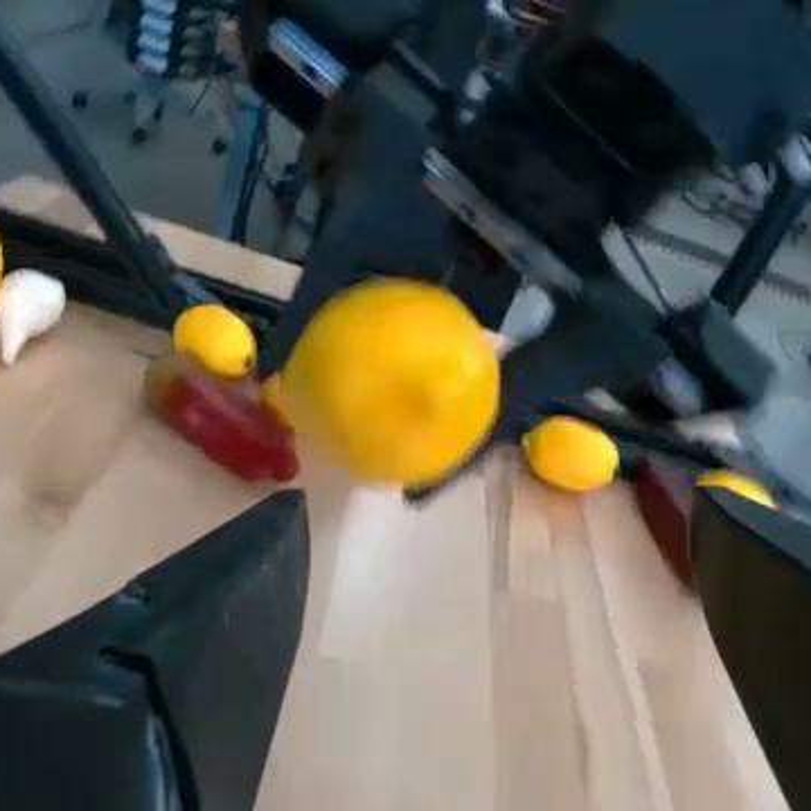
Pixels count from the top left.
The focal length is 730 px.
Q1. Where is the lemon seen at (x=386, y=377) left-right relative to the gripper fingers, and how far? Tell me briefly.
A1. Should be 0.018 meters to the left.

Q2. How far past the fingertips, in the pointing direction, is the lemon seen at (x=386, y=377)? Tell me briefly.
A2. About 0.071 meters, forward only.

